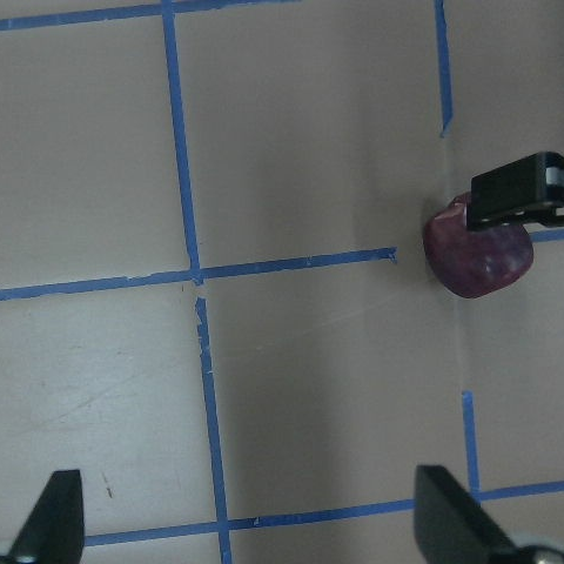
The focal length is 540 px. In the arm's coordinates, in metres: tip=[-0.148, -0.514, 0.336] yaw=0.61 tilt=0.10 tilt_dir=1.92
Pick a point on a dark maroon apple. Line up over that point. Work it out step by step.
Dark maroon apple: pixel (475, 263)
Spot straight below the gripper: (210, 340)
Error right in the image ≈ 0.215 m
Error up in the image ≈ 0.066 m
Image right, in the arm's axes = (cos(yaw), sin(yaw)) = (cos(0.61), sin(0.61)) = (0.820, 0.573)
Image up, in the arm's axes = (-sin(yaw), cos(yaw)) = (-0.573, 0.820)
Move = error right × image right + error up × image up = 0.215 × (0.820, 0.573) + 0.066 × (-0.573, 0.820) = (0.138, 0.177) m
New position = tip + move = (-0.148, -0.514) + (0.138, 0.177) = (-0.010, -0.337) m
Distance to move = √(0.138² + 0.177²) = 0.224 m
Already lined up (within 0.02 m)? 0.224 ≥ 0.02, so no
